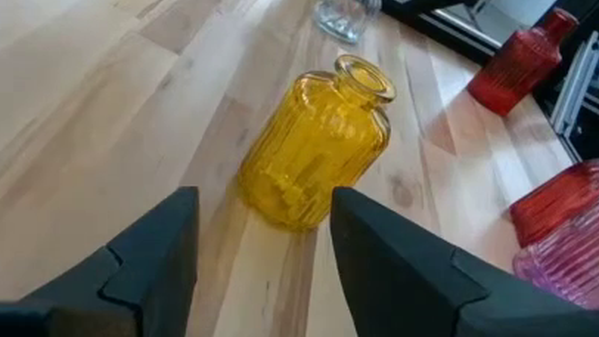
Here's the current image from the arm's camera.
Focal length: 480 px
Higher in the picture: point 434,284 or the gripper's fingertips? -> the gripper's fingertips
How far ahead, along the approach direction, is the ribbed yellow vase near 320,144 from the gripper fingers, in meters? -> 0.136m
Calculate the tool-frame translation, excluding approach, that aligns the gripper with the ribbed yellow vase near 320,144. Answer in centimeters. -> 3.7cm right, 4.0cm down
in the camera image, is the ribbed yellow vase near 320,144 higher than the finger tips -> yes
